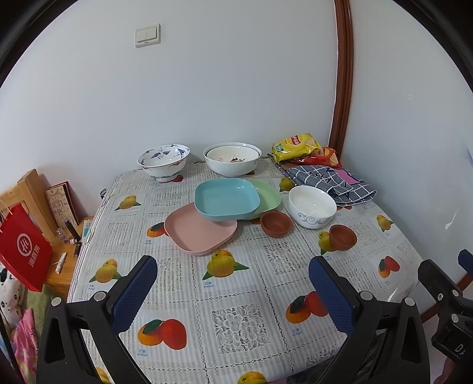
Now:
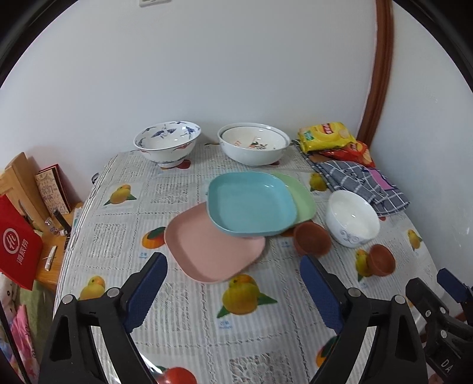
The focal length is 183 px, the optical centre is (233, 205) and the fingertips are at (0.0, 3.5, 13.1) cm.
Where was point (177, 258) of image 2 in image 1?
[174, 240]
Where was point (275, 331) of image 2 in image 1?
[248, 289]
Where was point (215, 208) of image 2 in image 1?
[201, 203]
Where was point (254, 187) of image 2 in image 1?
[230, 189]
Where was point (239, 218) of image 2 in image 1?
[218, 207]
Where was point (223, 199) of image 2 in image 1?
[206, 197]
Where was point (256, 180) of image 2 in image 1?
[231, 184]
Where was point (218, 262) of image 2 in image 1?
[204, 242]
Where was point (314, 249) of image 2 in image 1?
[280, 231]
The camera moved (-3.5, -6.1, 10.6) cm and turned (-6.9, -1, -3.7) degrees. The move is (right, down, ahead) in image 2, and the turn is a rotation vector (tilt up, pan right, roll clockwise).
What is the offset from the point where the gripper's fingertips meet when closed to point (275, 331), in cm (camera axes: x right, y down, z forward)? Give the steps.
Match in image 1: (248, 289)
Lens distortion: too large to triangulate
Depth by eye ≈ 20.1 cm
Right of the camera ≈ 5.8 cm
Down from the camera ≈ 17.2 cm
Offset = (right, down, depth) − fingertips = (5.8, 17.2, 20.1) − (0.0, 3.5, 13.1) = (5.8, 13.7, 7.0) cm
Between the fingers? no
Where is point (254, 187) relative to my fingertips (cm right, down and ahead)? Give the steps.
Match in image 1: (230, 189)
Lens distortion: small
With the camera's turn undone = (230, 189) rotated by (6.9, 1, 3.7) degrees = (235, 166)
Shift in y = 166 − 187 = -21 px
Pixels from centre = 166 − 205 = -39 px
Depth = (focal length × move down − pixels from centre × move ahead) ÷ shift = (183 × (-6.1) − (-39) × 10.6) ÷ (-21) = (-1116.3 − (-413.4)) ÷ (-21) = -702.9 ÷ (-21) = 33.5 cm
Right of the camera = (x − centre x) × depth ÷ focal length = (254 − 233) × 33.5 ÷ 183 = 3.8 cm
Down from the camera = (y − centre y) × depth ÷ focal length = (187 − 205) × 33.5 ÷ 183 = -3.3 cm
Offset = (right, down, depth) − fingertips = (3.8, -3.3, 33.5) − (0.0, 3.5, 13.1) = (3.8, -6.8, 20.4) cm
Between the fingers? no
